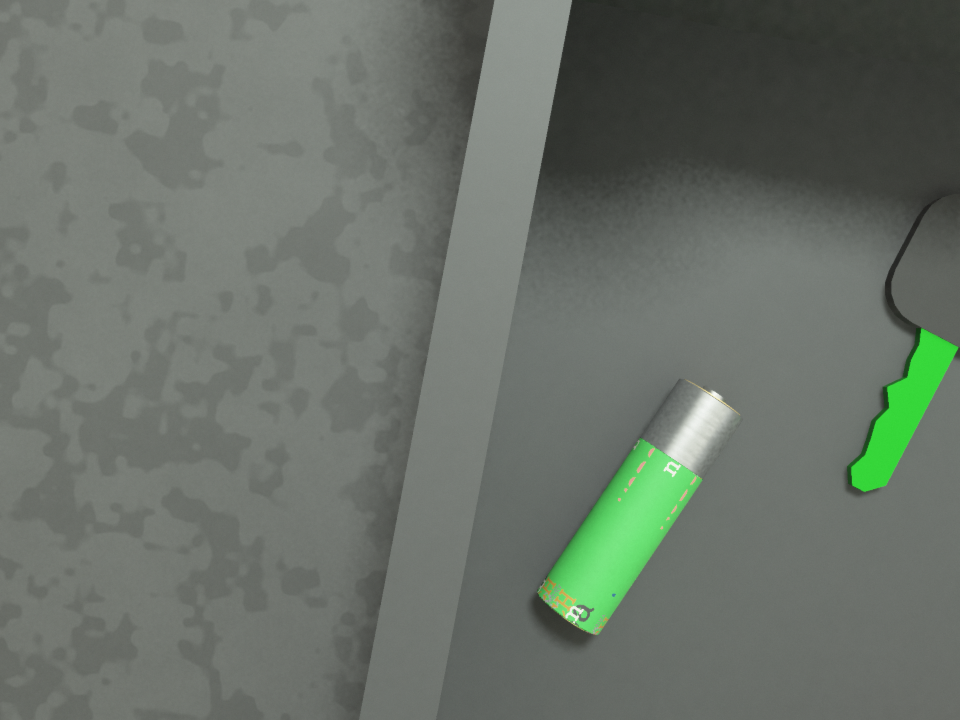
- Estimate depth: the battery at 639,505. No need to be exact. Answer in a sentence.
- In camera coordinates, the battery at 639,505 has a depth of 207 mm.
- Distance of the surface at 586,90 from the lens? No need to be exact. Answer in a sentence.
- The surface at 586,90 has a depth from the camera of 220 mm.
- So which is further, the surface at 517,223 or the surface at 168,635? Answer in a sentence.
- Measured from the camera, the farther of the surface at 517,223 and the surface at 168,635 is the surface at 168,635.
- From the viewpoint of this shot, is the surface at 141,705 under 500 mm away?
- yep
- How far away does the surface at 336,135 sit from the point where this was shot? No need to be exact. Answer in a sentence.
- The distance from the camera to the surface at 336,135 is 224 mm.
- Give the depth of the surface at 353,664 relative to the camera. No need to be exact. Answer in a sentence.
- The distance from the camera to the surface at 353,664 comes out to 225 mm.
